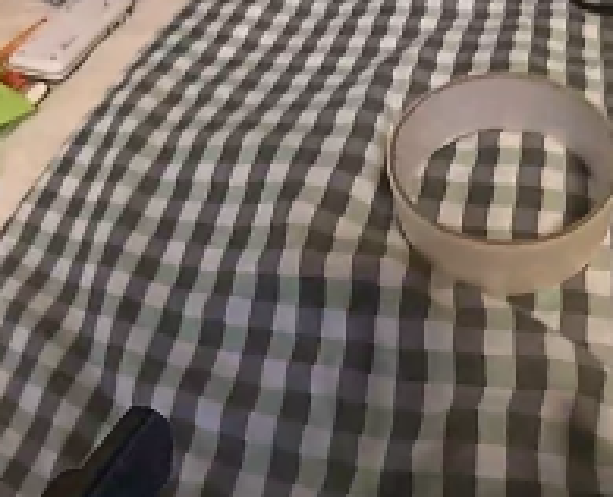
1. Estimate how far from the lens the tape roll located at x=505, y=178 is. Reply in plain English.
I'd estimate 7.8 inches.
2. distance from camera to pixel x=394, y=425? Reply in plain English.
It's about 6.2 inches away.
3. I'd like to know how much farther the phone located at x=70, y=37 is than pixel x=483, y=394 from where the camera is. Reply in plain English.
It's 8.9 inches farther away.
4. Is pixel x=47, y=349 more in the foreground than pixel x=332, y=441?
Nope
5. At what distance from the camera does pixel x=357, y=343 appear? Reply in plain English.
That's 6.9 inches.
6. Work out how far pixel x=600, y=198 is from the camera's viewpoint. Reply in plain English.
Somewhere near 7.0 inches.
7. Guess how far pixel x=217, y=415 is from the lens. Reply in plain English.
I'd estimate 6.9 inches.
